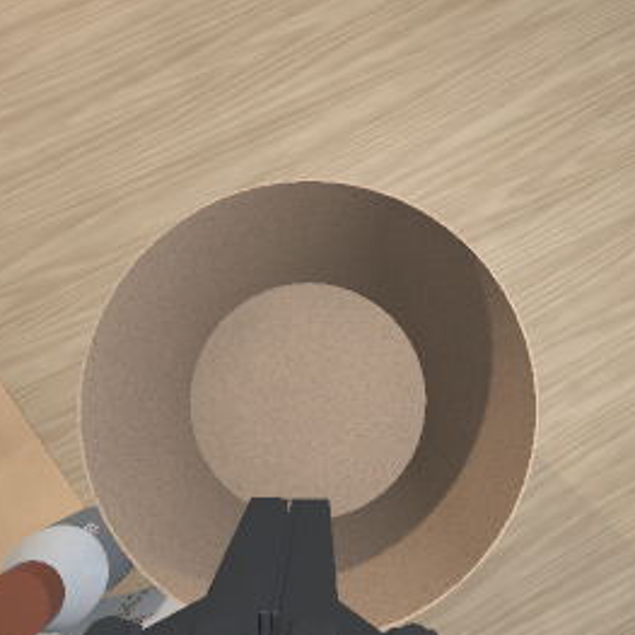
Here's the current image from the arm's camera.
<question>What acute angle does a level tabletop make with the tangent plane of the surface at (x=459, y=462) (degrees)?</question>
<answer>88 deg</answer>
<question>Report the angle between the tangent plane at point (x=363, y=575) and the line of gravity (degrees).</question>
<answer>1 deg</answer>
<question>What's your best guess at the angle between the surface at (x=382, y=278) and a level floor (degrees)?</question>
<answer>87 deg</answer>
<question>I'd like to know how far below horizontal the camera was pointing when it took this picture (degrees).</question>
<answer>80 deg</answer>
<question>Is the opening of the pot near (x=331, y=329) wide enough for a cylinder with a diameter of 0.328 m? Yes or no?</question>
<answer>no</answer>
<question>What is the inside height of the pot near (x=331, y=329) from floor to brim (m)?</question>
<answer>0.141 m</answer>
